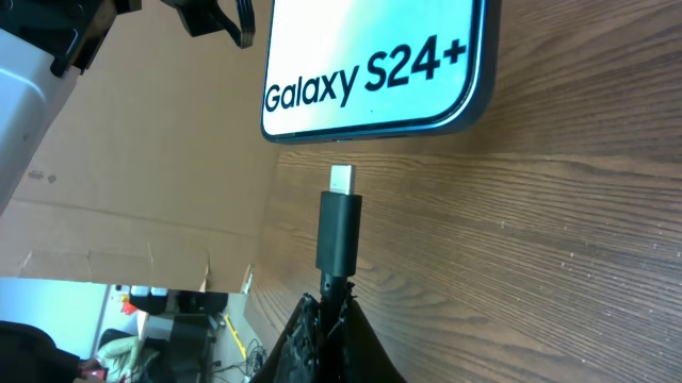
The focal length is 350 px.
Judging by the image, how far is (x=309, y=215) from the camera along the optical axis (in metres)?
0.688

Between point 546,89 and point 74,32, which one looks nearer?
point 74,32

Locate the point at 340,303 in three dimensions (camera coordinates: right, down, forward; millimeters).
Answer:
(1, 28, 84)

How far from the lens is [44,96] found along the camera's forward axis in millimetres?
170

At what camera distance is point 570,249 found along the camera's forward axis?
0.941 ft

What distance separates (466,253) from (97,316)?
410.6 cm

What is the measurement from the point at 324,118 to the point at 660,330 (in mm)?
286

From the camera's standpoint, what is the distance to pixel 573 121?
305mm

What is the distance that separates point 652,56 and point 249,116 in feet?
2.471

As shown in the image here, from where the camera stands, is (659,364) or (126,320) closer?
(659,364)

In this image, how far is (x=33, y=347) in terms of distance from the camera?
0.229 m

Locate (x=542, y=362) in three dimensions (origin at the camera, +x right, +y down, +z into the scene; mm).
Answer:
(171, 145, 287)

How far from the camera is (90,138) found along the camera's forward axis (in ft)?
2.284

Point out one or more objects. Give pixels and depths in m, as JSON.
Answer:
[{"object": "charger", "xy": [341, 230], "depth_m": 0.087}]

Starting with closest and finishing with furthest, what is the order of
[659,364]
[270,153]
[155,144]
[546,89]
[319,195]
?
[659,364], [546,89], [319,195], [155,144], [270,153]

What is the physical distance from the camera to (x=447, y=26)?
66 millimetres

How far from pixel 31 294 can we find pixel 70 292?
0.935 ft

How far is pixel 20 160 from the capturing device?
0.592 ft
